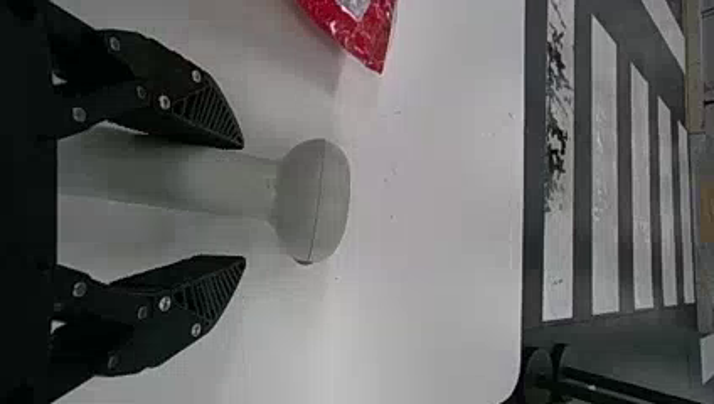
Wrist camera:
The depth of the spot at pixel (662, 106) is 4.06 m.
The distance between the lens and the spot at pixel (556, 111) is 2.29 m.
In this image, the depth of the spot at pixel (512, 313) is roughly 0.41 m.
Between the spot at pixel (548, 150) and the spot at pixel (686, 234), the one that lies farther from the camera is the spot at pixel (686, 234).
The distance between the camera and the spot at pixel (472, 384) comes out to 0.36 m.
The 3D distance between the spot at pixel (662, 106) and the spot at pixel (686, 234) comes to 1.66 m.
